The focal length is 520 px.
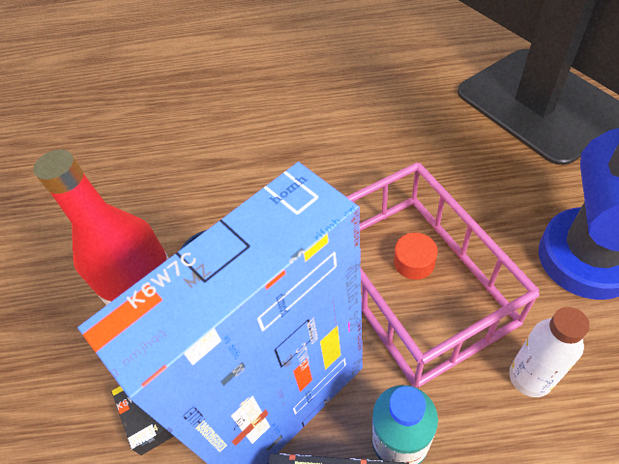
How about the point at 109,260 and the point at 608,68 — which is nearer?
the point at 109,260

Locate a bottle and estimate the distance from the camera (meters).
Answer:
(549, 352), 0.476 meters

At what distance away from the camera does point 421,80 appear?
863mm

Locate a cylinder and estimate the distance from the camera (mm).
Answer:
(415, 255), 634 mm

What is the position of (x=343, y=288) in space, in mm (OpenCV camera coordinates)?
(27, 45, 411)

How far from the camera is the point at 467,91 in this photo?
82.4cm

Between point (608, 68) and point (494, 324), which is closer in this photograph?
point (494, 324)

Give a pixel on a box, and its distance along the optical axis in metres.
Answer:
(244,323), 0.327 metres

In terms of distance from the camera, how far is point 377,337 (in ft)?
2.004

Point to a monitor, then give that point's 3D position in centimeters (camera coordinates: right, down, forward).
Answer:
(587,44), at (36.7, -24.7, 68.1)

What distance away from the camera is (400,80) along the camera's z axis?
0.867 metres

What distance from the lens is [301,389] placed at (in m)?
0.480

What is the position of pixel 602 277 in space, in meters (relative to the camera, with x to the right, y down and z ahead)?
(0.334, 0.053, 0.590)

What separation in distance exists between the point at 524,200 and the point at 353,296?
383mm

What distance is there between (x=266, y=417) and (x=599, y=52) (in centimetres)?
61.3

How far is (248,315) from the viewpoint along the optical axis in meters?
0.325

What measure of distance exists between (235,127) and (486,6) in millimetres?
429

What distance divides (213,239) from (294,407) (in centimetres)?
23.1

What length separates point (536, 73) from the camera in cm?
74.4

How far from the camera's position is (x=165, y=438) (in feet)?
1.836
